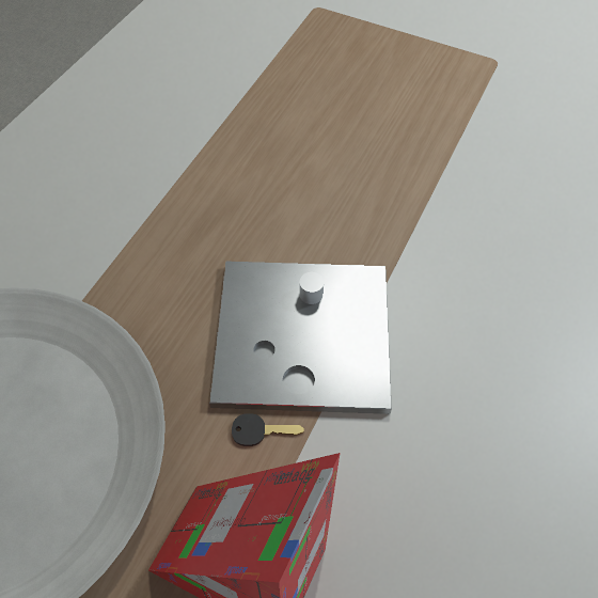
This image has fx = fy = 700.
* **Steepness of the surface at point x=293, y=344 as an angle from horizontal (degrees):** 0
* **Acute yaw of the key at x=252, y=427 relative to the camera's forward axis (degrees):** 90
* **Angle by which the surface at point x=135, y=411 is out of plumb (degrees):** 64
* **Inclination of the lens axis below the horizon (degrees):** 56
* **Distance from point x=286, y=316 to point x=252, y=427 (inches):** 3.7
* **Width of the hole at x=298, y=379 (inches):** 0.9
